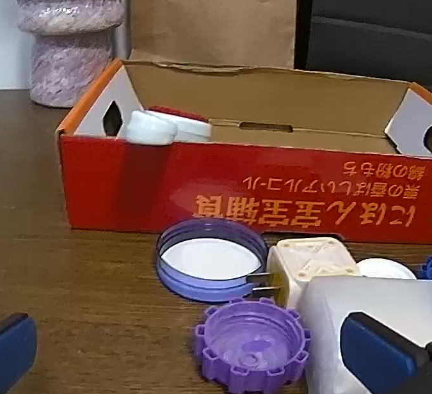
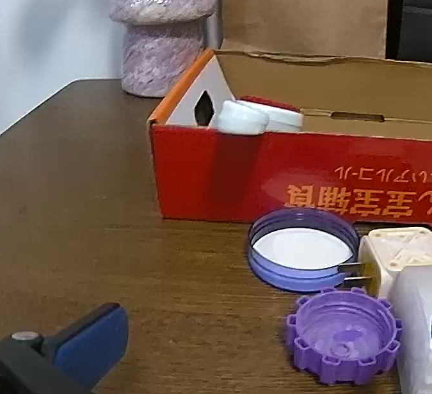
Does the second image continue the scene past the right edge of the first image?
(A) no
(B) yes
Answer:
A
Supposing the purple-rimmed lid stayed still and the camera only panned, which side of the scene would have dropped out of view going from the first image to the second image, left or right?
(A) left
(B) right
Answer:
B
